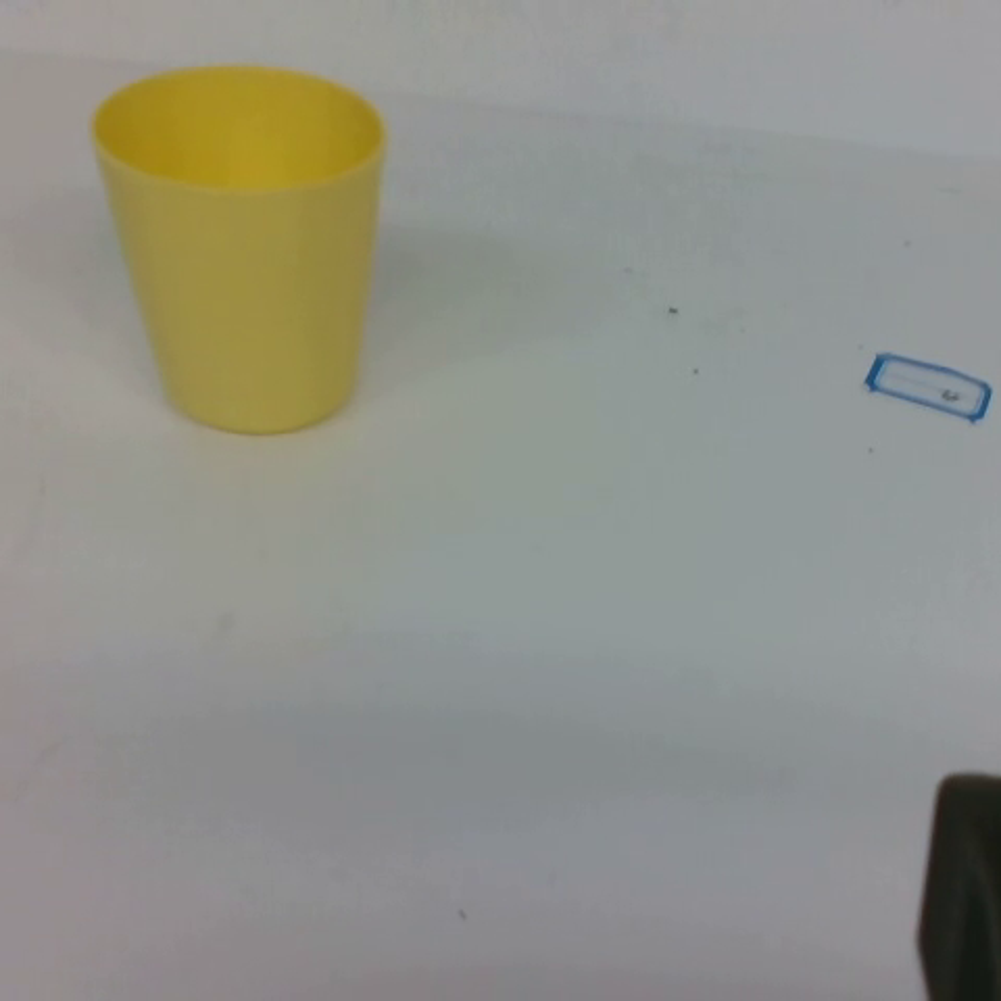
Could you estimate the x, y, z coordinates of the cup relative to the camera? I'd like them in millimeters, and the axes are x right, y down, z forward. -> (-82, -105, 384)
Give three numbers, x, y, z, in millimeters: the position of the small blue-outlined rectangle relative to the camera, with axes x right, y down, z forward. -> (137, -43, 419)
